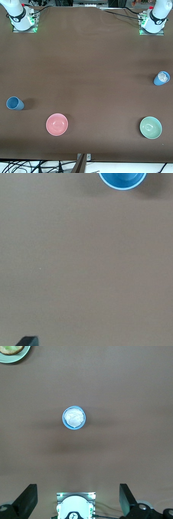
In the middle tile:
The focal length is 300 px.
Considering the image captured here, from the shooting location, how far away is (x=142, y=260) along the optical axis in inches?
23.02

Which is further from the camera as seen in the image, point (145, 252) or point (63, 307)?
point (63, 307)

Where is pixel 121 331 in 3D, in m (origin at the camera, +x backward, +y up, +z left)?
(-0.634, -0.152, -0.075)

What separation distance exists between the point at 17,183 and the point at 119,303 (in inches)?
12.22

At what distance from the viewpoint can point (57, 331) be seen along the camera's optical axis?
2.188 feet

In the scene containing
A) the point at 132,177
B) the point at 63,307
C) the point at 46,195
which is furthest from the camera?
the point at 63,307

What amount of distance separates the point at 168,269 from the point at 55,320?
26.3cm

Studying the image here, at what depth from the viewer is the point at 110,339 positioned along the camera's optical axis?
0.64m

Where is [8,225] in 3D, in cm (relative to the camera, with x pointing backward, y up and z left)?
(-63.0, 6.9, 15.2)

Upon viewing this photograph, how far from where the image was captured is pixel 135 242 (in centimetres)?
57.9

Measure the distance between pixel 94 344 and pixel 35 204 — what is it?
1.042 ft

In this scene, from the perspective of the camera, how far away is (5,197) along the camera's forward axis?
61.7 centimetres

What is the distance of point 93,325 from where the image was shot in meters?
0.65

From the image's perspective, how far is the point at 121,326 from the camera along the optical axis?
0.63 metres

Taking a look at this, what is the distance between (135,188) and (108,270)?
0.567ft

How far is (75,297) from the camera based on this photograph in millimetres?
638

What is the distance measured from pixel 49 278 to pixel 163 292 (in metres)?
0.23

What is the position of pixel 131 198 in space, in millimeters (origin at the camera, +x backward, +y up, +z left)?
(-559, 117, -86)

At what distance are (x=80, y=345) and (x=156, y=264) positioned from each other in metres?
0.24

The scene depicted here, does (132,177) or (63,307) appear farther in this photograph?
(63,307)

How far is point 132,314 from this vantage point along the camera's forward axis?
24.35 inches

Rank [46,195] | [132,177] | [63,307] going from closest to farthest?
[132,177] → [46,195] → [63,307]

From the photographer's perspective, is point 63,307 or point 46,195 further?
point 63,307
